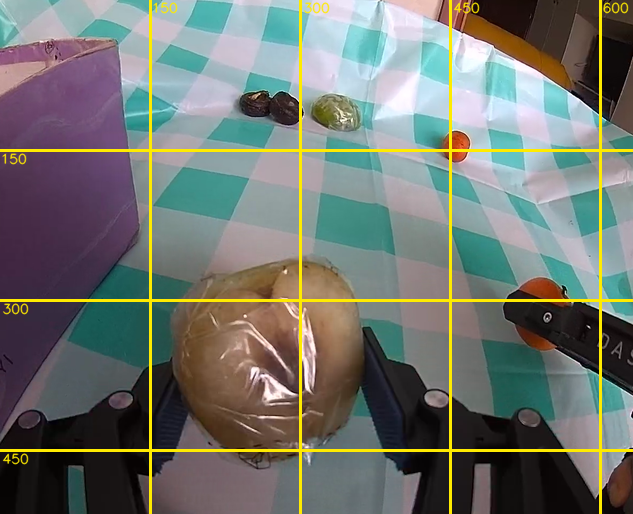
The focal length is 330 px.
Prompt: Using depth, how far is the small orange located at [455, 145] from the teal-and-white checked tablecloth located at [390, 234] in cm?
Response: Roughly 20.6cm in a straight line.

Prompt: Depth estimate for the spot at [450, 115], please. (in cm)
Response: Depth: 41.1cm.

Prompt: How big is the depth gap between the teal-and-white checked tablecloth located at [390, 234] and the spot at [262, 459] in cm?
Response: Around 16.2cm deeper.

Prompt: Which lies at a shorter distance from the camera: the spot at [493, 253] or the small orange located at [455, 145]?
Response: Pretty sure it's the spot at [493, 253].

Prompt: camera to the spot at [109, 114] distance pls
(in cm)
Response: Roughly 11.8cm from the viewpoint.

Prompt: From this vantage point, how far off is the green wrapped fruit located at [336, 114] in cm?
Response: 35.4cm or so.

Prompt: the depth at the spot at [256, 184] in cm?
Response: Approximately 25.1cm.

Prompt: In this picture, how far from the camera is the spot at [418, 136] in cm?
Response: The spot at [418, 136] sits about 40.4cm away.

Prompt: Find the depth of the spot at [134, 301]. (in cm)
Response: 15.4cm, roughly.

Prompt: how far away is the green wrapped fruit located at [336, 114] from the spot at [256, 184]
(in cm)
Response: It comes to 16.5cm.

